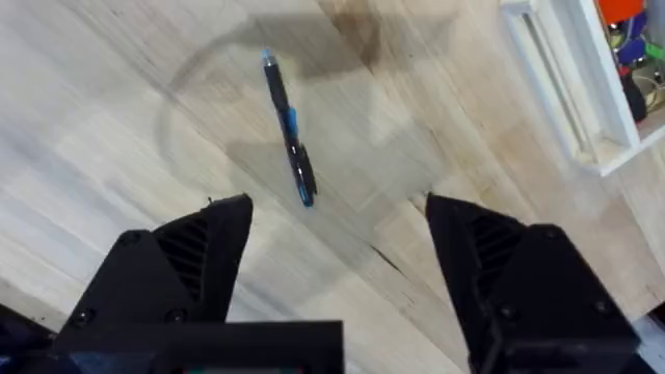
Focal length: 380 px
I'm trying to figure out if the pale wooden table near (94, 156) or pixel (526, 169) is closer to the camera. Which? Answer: I'd say the pale wooden table near (94, 156).
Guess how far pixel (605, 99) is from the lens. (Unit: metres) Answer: It's 0.336 m away.
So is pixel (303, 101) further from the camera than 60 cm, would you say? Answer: No.
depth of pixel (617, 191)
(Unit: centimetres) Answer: Somewhere near 41.5 cm.
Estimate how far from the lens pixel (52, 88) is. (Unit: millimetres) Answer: 279 mm or so.
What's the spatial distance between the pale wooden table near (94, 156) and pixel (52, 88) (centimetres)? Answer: My estimate is 5.6 cm.
